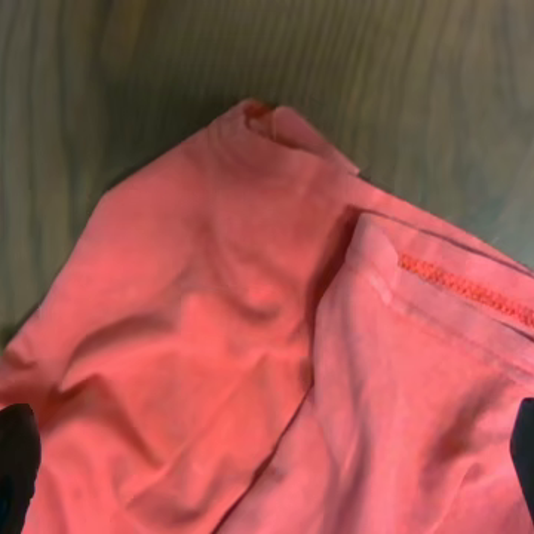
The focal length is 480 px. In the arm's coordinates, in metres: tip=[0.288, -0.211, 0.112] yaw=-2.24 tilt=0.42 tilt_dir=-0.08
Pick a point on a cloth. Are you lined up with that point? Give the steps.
Cloth: at (278, 356)
Spot straight below the gripper: (336, 330)
Offset right in the picture ≈ -0.028 m
Offset up in the picture ≈ -0.017 m
Picture right, in the arm's axes = (cos(yaw), sin(yaw)) = (cos(-2.24), sin(-2.24)) = (-0.620, -0.784)
Picture up, in the arm's axes = (-sin(yaw), cos(yaw)) = (0.784, -0.620)
Move = offset right * picture right + offset up * picture up = -0.028 * (-0.620, -0.784) + (-0.017) * (0.784, -0.620) = (0.004, 0.032) m
Goal = tip + move = (0.288, -0.211) + (0.004, 0.032) = (0.292, -0.179) m
Distance to move = sqrt(0.004^2 + 0.032^2) = 0.032 m
Lined up (within 0.02 m)? 0.032 >= 0.02, so no
